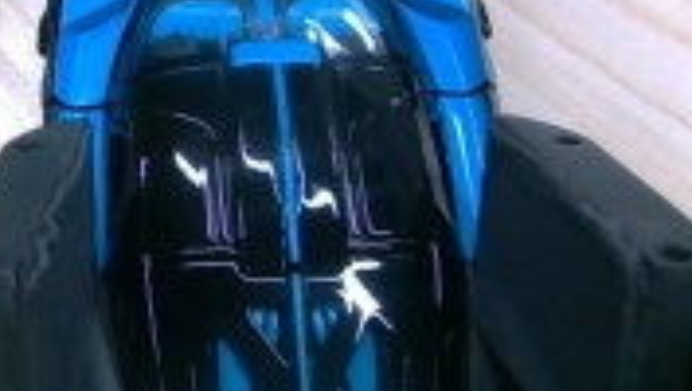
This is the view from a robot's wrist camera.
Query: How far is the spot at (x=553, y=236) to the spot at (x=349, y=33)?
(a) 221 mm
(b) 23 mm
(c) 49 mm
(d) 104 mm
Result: c
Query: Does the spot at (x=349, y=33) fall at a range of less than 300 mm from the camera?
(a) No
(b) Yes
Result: b
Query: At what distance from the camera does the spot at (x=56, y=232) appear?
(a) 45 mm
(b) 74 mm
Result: b
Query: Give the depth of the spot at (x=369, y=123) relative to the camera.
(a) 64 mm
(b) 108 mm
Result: b
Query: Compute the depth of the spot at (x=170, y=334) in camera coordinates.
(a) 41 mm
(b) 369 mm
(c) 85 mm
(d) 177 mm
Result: c
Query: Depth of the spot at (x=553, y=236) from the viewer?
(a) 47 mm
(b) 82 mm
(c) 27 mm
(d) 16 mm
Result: b
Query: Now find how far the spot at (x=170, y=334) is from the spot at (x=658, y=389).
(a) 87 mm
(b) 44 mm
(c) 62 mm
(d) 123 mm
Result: b
